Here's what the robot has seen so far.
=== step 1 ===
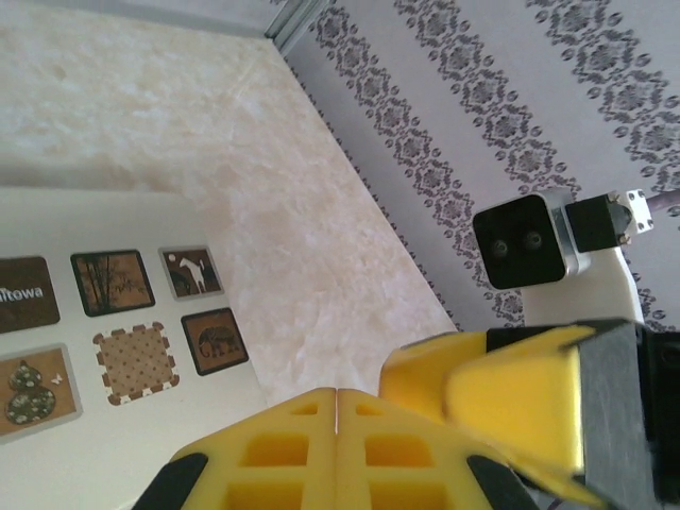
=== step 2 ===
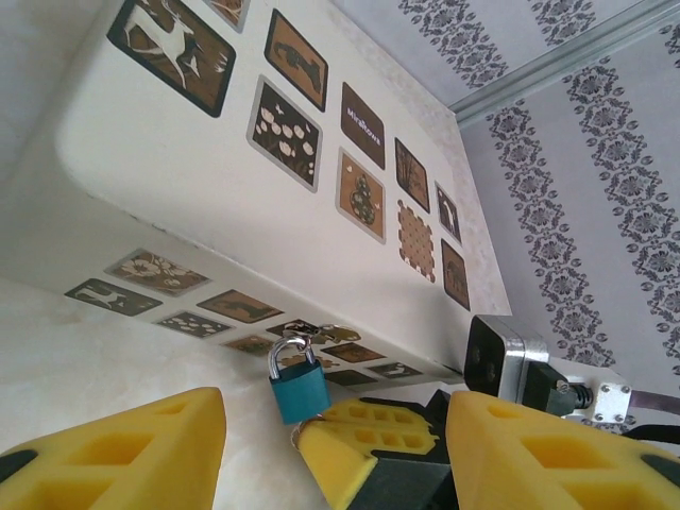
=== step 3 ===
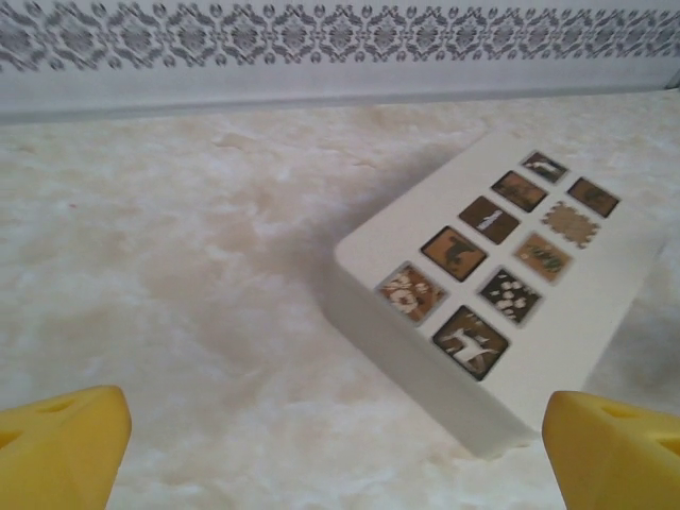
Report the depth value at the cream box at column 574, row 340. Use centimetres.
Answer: 27.4 cm
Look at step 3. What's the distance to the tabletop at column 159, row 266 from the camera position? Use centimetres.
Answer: 36.9 cm
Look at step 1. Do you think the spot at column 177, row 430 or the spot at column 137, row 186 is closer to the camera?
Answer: the spot at column 177, row 430
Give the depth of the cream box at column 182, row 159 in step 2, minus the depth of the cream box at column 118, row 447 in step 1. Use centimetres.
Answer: -7.8 cm
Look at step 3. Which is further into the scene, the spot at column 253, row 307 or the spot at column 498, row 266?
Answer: the spot at column 253, row 307
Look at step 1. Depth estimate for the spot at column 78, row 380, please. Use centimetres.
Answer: 20.6 cm
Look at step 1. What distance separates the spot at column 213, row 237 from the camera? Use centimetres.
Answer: 41.3 cm
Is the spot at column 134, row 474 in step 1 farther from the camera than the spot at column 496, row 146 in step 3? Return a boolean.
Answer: false
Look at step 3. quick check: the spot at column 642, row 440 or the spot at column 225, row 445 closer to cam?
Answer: the spot at column 642, row 440
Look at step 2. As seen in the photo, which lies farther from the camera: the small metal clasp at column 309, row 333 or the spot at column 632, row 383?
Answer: the spot at column 632, row 383
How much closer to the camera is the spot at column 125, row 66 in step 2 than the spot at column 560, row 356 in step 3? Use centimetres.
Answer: 14.7 cm
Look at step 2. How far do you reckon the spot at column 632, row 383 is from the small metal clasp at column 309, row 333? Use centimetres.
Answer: 62.3 cm
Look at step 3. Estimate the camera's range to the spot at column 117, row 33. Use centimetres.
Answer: 45.3 cm
